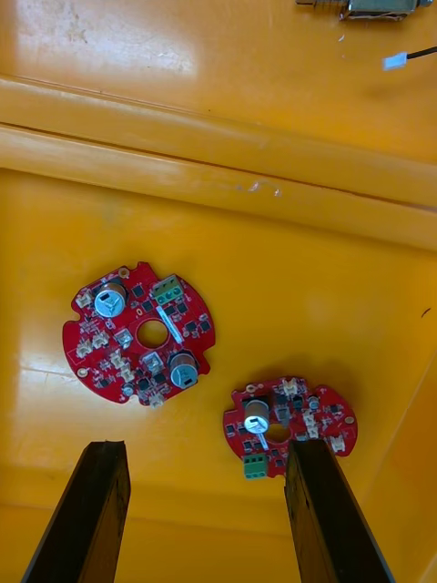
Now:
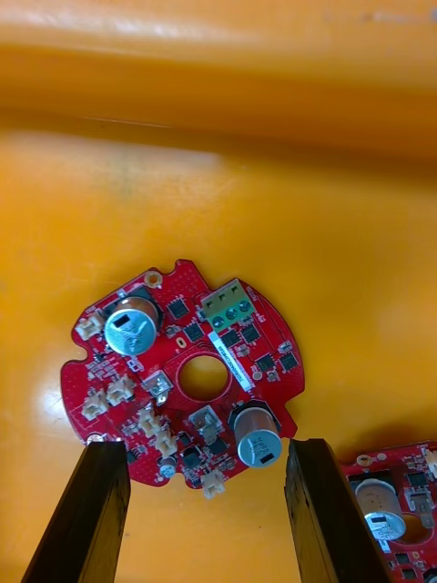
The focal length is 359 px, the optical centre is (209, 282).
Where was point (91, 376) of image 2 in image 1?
[82, 331]
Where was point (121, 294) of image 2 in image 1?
[103, 281]
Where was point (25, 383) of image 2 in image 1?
[34, 336]
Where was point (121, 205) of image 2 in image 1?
[105, 226]
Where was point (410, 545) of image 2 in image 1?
[278, 443]
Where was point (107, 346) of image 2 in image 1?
[94, 312]
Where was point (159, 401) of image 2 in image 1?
[124, 347]
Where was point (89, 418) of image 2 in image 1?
[80, 356]
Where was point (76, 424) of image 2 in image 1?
[71, 361]
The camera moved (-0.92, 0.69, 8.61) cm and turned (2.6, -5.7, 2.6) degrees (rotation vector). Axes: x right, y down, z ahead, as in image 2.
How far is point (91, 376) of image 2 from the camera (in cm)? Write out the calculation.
Same point in image 1: (82, 331)
Lens distortion: small
With the camera's turn undone = (82, 331) rotated by (-2.6, 5.7, -2.6) degrees = (123, 351)
Shift in x = 123 - 91 = 32 px
Pixels from centre = 123 - 209 = -86 px
Depth = (focal length × move right - pixels from centre × move ahead) / shift = (359 × (-0.92) - (-86) × 8.61) / 32 = (-330.28 - (-740.46)) / 32 = 410.18 / 32 = 12.8 cm
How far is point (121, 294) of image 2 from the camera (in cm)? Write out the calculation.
Same point in image 1: (103, 281)
Lens distortion: small
With the camera's turn undone = (103, 281) rotated by (-2.6, 5.7, -2.6) degrees = (141, 301)
Shift in x = 141 - 121 = 20 px
Pixels from centre = 141 - 209 = -68 px
Depth = (focal length × move right - pixels from centre × move ahead) / shift = (359 × (-0.92) - (-68) × 8.61) / 20 = (-330.28 - (-585.48)) / 20 = 255.2 / 20 = 12.8 cm
